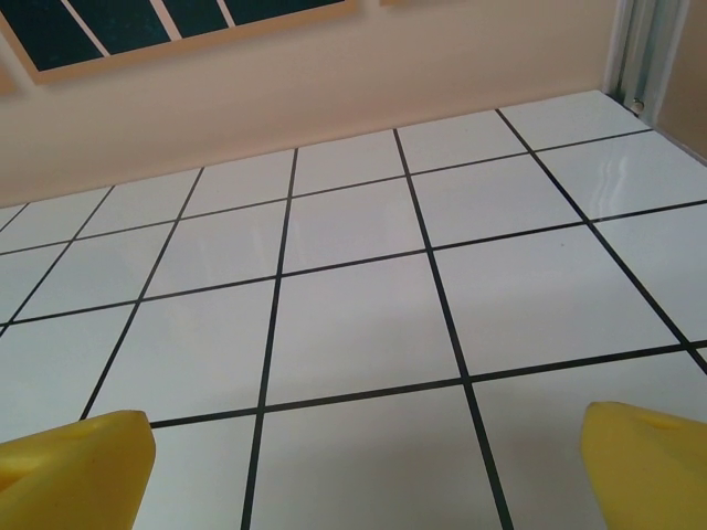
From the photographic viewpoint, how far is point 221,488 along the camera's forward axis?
187mm

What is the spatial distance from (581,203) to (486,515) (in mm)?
211

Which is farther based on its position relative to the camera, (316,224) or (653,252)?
(316,224)

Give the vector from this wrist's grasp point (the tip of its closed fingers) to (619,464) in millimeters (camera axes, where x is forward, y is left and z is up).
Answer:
(-13, -47, -2)

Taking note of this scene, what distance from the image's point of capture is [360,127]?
475mm

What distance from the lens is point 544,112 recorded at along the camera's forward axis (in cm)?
40.0

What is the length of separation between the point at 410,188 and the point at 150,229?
0.728 feet

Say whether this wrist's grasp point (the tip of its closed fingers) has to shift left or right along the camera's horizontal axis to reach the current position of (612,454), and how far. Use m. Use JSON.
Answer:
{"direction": "right", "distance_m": 0.047}

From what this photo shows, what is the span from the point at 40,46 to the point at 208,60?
158 millimetres

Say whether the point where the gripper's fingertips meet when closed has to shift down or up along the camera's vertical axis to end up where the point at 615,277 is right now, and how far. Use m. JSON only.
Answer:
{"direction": "up", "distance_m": 0.030}

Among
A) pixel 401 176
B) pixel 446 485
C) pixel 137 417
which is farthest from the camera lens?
pixel 401 176

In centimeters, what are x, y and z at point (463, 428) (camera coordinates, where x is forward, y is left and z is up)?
(18.7, -4.7, -6.9)

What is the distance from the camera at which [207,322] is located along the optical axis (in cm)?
26.9

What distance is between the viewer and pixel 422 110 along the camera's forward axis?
466 millimetres

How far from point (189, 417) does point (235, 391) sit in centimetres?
2.5

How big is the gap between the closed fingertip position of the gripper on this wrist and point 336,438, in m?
0.110

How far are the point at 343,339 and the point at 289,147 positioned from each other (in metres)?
0.310

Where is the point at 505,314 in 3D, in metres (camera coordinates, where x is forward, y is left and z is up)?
(0.229, -0.080, -0.023)

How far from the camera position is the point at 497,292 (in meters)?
0.243

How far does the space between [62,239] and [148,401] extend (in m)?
0.243

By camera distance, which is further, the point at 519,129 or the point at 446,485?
the point at 519,129

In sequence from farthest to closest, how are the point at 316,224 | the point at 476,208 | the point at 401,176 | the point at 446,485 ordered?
the point at 401,176 > the point at 316,224 > the point at 476,208 > the point at 446,485

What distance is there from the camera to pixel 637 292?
22.4 cm

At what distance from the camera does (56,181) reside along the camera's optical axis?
499 millimetres

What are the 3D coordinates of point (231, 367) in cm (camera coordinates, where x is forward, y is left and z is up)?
(23.8, 6.6, -5.3)

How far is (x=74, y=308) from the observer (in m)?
0.307

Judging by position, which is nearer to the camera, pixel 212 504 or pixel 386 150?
pixel 212 504
